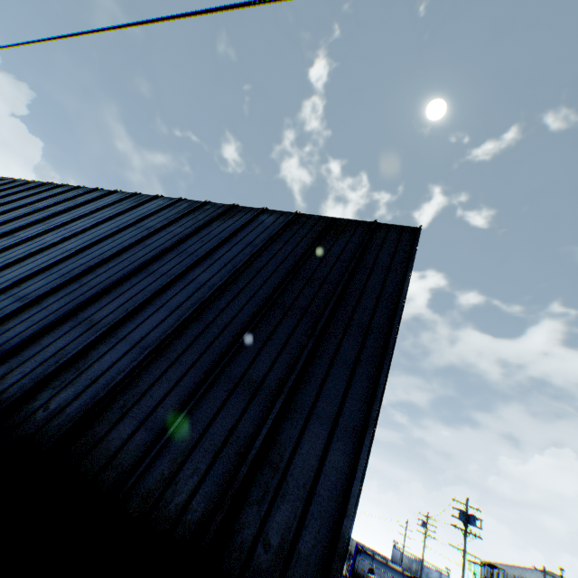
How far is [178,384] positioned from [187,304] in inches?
90.8

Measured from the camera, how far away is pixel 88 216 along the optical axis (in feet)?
40.3

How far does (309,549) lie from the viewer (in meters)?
3.33

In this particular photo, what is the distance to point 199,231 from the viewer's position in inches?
407

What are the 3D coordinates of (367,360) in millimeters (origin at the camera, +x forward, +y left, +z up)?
(5379, -1454, -1336)

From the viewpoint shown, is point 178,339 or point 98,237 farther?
point 98,237

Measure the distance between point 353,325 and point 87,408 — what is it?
16.6ft

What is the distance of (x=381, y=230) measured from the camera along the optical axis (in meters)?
9.46

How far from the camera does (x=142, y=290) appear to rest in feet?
25.2

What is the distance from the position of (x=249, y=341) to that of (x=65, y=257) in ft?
24.6

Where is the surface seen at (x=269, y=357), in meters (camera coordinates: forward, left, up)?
(5.60, 0.38, -1.32)

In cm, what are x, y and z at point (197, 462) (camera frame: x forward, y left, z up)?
(416, 132, -250)

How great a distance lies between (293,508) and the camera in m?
3.65

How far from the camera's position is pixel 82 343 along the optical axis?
624 centimetres

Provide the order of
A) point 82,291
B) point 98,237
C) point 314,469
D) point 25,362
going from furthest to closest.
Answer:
point 98,237, point 82,291, point 25,362, point 314,469

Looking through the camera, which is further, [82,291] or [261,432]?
[82,291]

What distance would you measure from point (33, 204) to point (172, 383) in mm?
14701

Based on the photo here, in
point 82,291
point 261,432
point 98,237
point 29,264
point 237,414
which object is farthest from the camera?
point 98,237

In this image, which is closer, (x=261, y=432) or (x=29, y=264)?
(x=261, y=432)

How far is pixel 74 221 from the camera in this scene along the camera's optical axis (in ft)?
39.0

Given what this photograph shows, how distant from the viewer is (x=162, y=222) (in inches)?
441

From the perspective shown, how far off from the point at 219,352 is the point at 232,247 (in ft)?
14.4

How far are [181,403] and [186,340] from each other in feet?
4.93
